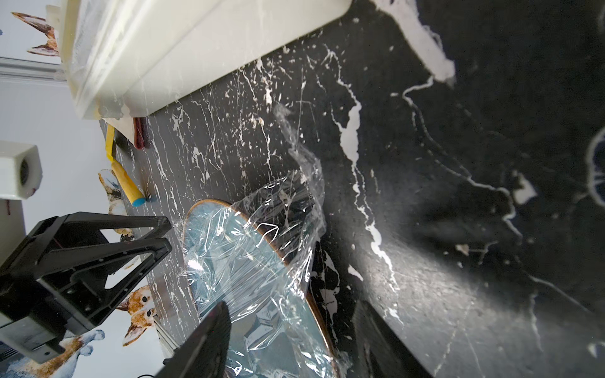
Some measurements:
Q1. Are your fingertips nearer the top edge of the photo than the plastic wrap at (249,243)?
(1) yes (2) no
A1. 2

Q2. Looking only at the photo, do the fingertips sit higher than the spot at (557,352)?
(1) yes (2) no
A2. 1

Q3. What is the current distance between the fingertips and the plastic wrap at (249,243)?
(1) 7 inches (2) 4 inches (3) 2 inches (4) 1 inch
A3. 2

